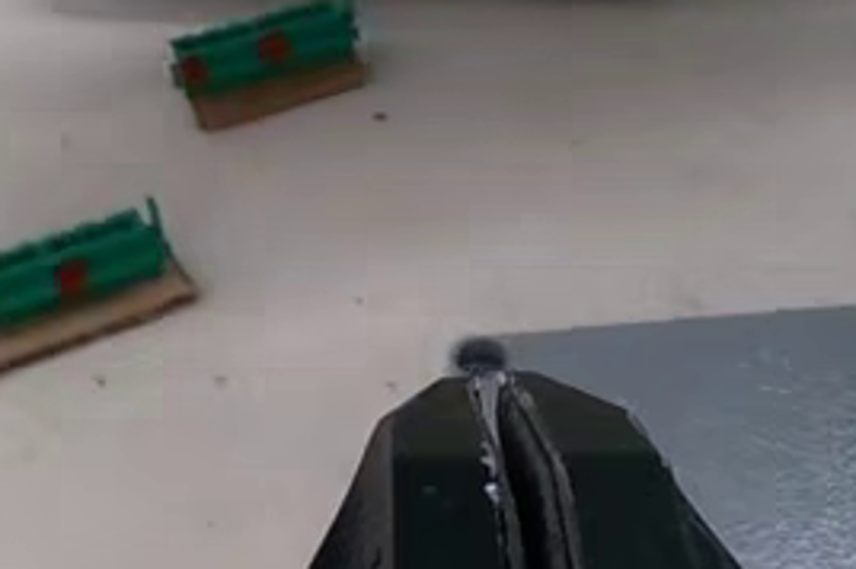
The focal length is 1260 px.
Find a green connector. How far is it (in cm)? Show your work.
Position in the image: (308, 36)
Edge pixels: (174, 71), (357, 24)
Size in pixels = √((357 - 174)² + (71 - 24)²) = 189 px
Actual size ≈ 4.8 cm
Depth = focal length × actual size / size in pixels = 1260 × 4.8 / 189 = 32.0 cm
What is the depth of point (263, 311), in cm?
27.4
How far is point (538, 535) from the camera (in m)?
0.074
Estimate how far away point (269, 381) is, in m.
0.260
